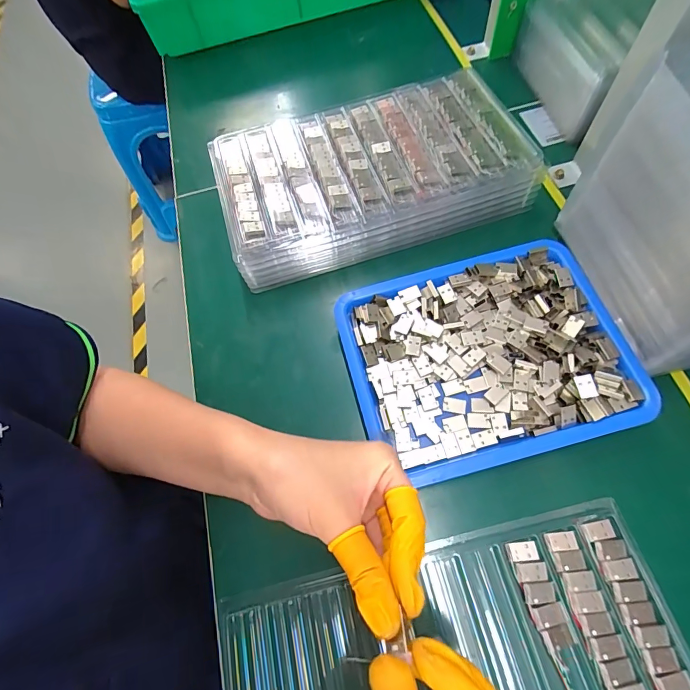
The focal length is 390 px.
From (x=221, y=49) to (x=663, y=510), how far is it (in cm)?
75.2

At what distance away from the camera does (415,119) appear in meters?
0.395

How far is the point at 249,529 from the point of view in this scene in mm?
293

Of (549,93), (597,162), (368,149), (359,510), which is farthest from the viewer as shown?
(549,93)

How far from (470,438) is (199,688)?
0.920 ft

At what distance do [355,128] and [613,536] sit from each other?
0.417 meters

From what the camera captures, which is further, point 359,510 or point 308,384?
point 308,384

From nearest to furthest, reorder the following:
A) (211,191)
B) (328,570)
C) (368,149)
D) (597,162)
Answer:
(328,570) → (597,162) → (368,149) → (211,191)

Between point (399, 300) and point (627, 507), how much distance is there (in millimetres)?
231

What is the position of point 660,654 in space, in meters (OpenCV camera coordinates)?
(0.196, 0.192, 0.245)

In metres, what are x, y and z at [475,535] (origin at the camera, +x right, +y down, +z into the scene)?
(0.095, 0.139, 0.287)

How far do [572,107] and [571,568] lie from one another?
53.9 cm

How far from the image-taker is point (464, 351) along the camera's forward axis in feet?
1.093

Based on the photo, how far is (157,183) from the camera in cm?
157.0

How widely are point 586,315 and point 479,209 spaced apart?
0.139 metres

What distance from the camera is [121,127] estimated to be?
111.5 centimetres

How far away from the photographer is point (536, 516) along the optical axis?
0.289 metres

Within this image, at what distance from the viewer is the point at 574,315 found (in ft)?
1.053

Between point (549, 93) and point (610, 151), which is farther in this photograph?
point (549, 93)

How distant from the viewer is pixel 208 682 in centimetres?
32.0

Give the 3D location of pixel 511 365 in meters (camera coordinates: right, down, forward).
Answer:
(0.136, 0.017, 0.322)

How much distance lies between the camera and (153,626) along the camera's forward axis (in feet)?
0.819

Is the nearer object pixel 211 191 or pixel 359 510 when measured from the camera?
pixel 359 510
